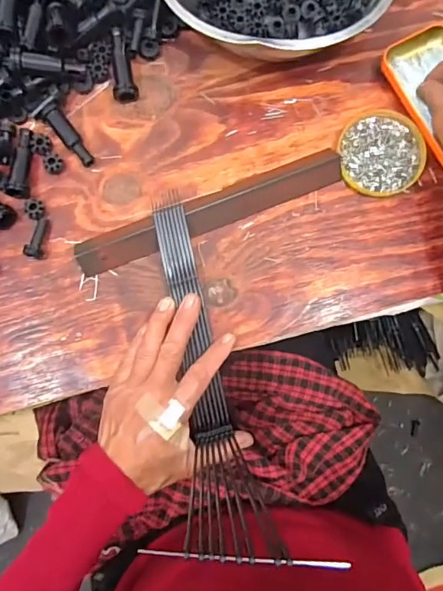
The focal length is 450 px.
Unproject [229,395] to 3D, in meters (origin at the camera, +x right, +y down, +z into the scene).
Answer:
(0.011, 0.130, 0.589)

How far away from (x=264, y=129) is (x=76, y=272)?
0.234 meters

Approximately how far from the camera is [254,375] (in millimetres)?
575

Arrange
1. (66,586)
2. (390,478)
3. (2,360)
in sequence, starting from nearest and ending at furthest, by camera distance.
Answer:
(66,586)
(2,360)
(390,478)

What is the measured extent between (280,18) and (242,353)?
378 millimetres

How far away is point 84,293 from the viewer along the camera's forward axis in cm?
43.1

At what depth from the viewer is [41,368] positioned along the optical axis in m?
0.420

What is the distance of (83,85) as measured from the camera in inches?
17.78

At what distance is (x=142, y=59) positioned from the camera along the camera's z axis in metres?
0.461

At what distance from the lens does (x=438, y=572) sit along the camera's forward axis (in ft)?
3.837

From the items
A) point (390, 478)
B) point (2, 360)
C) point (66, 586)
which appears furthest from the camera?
point (390, 478)

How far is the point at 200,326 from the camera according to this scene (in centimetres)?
42.1

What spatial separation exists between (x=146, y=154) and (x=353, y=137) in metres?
0.205

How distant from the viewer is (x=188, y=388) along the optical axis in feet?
1.302

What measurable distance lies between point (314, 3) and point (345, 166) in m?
0.171

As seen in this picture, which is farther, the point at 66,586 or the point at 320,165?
the point at 320,165

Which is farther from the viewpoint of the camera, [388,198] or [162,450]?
[388,198]

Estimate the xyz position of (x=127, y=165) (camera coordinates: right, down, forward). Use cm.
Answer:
(-9.3, -12.9, 44.8)

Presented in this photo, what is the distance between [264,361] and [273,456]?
0.114 m

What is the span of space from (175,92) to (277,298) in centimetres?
23.2

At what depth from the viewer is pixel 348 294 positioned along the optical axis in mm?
438

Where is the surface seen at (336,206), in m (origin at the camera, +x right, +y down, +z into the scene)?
(0.112, -0.086, 0.439)

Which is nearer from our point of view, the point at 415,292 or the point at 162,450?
the point at 162,450
